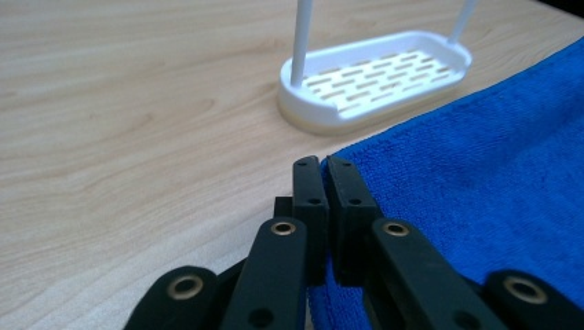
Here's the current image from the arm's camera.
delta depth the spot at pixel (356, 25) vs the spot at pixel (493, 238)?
~175 mm.
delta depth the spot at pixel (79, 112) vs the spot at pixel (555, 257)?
~48 mm.
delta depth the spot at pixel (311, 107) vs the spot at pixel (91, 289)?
~63 mm.
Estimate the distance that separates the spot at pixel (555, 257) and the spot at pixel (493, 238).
~30 mm.
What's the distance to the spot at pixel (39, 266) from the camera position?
~130 mm.
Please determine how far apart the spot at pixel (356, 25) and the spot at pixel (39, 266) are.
~330 mm.
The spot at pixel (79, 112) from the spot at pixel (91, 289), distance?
~125 mm.
